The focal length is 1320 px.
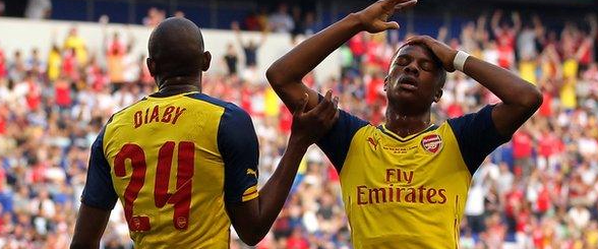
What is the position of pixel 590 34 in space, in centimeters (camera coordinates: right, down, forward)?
(782, -243, 3553)

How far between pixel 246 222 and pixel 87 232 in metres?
0.69

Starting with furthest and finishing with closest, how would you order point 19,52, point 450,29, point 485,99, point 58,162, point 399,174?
1. point 450,29
2. point 485,99
3. point 19,52
4. point 58,162
5. point 399,174

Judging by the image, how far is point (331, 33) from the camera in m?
6.11

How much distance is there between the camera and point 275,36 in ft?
95.7

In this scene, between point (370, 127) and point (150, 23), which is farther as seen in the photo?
point (150, 23)

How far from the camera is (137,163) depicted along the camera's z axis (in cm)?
535

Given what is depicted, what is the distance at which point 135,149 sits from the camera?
5360 mm

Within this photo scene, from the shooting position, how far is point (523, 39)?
33147mm

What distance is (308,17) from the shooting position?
3162 centimetres

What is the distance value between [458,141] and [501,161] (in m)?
20.6

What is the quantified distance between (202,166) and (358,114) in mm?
19731

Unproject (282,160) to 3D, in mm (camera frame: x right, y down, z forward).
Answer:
(-71, 151, 5625)

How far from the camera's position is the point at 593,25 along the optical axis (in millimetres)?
35719

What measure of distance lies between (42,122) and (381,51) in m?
9.59

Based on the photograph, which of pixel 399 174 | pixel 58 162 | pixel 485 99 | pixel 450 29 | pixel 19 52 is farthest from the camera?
pixel 450 29

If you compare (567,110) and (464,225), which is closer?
(464,225)

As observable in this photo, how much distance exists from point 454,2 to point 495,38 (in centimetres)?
160

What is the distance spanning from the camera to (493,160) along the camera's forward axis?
86.5 ft

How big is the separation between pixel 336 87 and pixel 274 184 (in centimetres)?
2140

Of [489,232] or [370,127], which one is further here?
[489,232]

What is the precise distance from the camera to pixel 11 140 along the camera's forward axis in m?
21.0

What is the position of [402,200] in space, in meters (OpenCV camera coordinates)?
(0.47, 0.35, 6.03)
